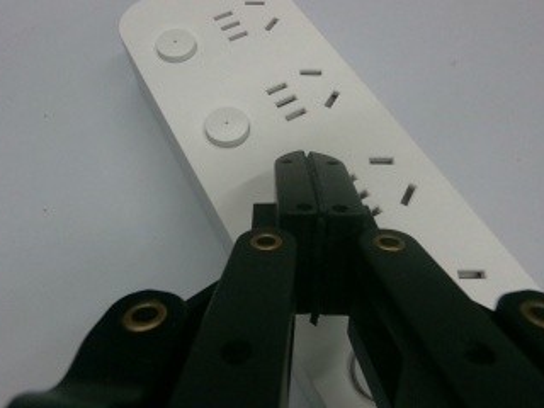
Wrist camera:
the round button at column 226, row 123 width estimate ... 0.6 in.
distance the round button at column 226, row 123 to the power strip at column 257, row 94 ... 0.7 in.
